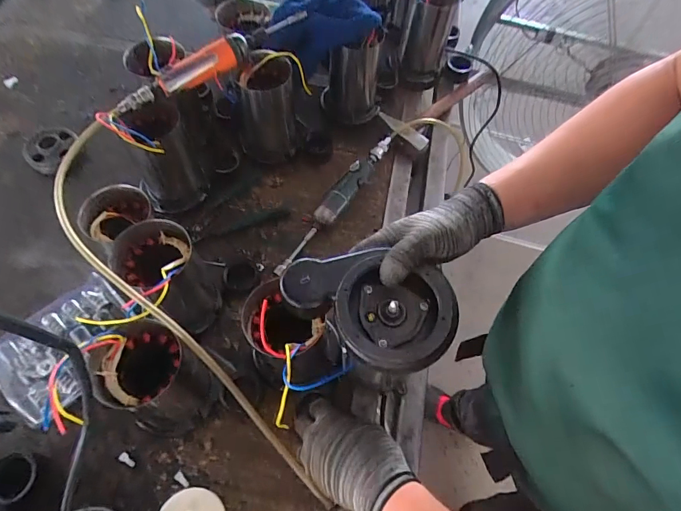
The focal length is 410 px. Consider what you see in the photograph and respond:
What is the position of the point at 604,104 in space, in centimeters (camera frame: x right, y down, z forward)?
(26.8, -15.3, 41.9)

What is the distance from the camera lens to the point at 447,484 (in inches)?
44.72

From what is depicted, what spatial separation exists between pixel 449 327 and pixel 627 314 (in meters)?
0.136

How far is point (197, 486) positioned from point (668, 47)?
1.412m

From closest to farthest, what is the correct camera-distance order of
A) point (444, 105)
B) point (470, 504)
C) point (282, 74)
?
1. point (282, 74)
2. point (444, 105)
3. point (470, 504)

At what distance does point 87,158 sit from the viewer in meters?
0.754

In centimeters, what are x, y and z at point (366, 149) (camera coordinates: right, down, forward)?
(5.1, -20.9, 81.3)

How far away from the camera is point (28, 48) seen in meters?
0.876

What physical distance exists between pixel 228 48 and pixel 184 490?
0.604 metres

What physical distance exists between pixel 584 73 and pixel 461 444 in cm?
113.1

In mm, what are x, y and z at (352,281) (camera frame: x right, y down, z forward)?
(12, 25, 403)

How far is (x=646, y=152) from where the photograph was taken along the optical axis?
0.281 metres

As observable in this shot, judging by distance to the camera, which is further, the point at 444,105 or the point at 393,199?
the point at 444,105

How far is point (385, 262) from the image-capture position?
397mm

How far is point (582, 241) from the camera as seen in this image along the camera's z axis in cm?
33.8

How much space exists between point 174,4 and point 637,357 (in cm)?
126.4

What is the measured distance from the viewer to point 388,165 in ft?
2.497

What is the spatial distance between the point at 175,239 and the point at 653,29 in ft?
3.971

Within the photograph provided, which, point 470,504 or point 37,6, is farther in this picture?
point 470,504

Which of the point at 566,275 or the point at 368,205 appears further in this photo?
the point at 368,205

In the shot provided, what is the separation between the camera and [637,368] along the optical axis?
27.0 cm

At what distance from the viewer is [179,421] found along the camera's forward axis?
0.517 m

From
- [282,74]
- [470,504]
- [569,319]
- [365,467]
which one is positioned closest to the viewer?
[569,319]
